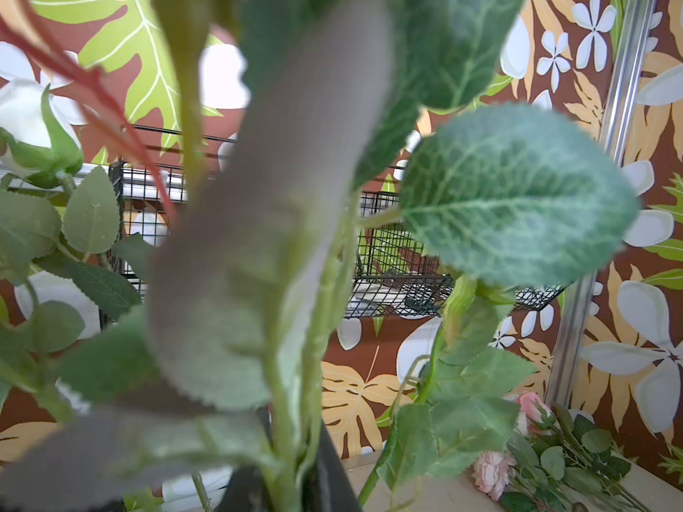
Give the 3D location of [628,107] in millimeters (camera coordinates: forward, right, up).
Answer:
(770, 565, 283)

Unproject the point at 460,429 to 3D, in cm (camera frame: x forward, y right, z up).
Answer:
(19.8, 6.1, -8.6)

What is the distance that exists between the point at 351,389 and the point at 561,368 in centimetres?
54.8

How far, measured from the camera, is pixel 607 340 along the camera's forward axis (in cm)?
81.8

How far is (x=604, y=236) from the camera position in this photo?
0.07 metres

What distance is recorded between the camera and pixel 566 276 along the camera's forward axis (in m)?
0.07

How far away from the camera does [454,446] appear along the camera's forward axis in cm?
19.6

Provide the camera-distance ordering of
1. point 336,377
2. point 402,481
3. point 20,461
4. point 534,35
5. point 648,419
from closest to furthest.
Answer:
point 20,461 → point 402,481 → point 336,377 → point 534,35 → point 648,419

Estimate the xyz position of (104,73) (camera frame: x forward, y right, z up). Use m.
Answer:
(0.303, -0.243, 0.176)

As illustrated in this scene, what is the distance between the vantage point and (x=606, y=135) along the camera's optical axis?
783mm

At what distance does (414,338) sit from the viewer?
0.63 metres

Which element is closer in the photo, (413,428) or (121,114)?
(413,428)

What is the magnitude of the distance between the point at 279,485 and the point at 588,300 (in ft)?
3.08

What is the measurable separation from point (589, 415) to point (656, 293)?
28.1 centimetres

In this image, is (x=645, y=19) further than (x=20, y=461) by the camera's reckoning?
Yes

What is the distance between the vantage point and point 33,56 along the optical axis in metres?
0.28

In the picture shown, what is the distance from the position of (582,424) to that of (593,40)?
65.8 cm

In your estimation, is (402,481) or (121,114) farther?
(121,114)

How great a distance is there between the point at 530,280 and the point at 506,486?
613 mm

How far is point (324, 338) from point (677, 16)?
98.9 cm

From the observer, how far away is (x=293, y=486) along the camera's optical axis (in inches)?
2.83

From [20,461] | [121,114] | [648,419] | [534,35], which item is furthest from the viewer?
[648,419]

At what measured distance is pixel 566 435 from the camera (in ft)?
2.17
